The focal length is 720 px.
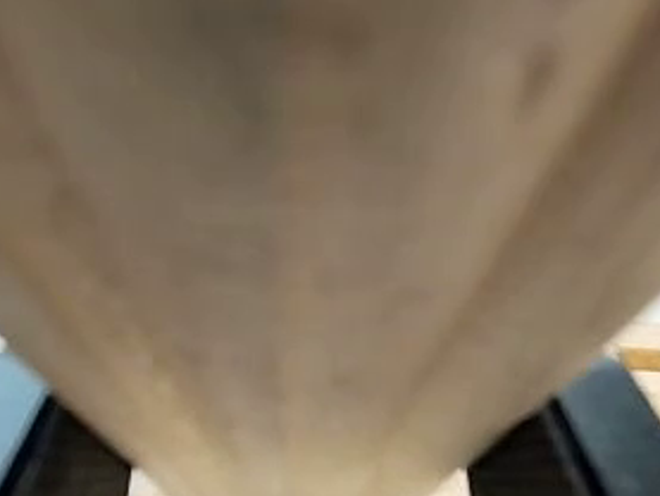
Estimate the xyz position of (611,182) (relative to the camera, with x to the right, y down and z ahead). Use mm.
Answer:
(19, -4, 52)

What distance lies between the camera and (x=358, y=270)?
2.23 inches

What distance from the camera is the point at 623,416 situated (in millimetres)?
70

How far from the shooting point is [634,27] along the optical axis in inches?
1.80

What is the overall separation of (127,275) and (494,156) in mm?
29

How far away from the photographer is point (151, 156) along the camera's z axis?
48mm

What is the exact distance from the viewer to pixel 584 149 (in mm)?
51

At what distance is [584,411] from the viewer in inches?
2.74

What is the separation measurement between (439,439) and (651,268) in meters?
0.027

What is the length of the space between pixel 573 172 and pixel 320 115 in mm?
18

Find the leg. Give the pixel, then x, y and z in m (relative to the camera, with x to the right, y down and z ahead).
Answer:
(268,63), at (-0.004, -0.011, 0.044)

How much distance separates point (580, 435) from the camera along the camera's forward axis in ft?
0.221

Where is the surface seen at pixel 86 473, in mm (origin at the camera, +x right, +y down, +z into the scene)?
(-25, 23, 71)

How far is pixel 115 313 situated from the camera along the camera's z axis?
0.060 meters
